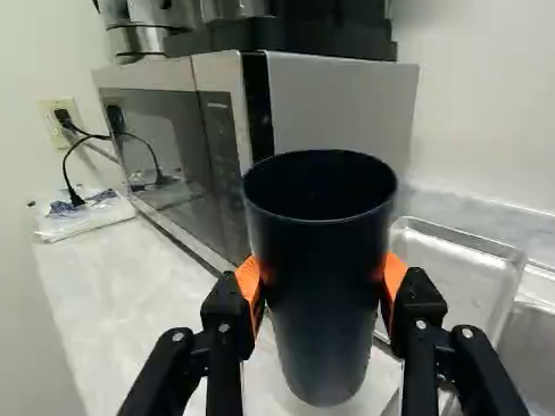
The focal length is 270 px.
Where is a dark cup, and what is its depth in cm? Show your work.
Pixel: (317, 204)
Opposite edges: (289, 385), (325, 150)
Size in the image = sqrt((325 - 289)**2 + (385 - 150)**2) = 238 px
Real size ~ 15.6 cm
Depth = focal length * real size / size in the image = 270 * 15.6 / 238 = 17.7 cm
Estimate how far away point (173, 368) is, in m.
0.107
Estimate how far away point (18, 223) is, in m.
0.604
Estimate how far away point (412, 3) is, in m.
0.494
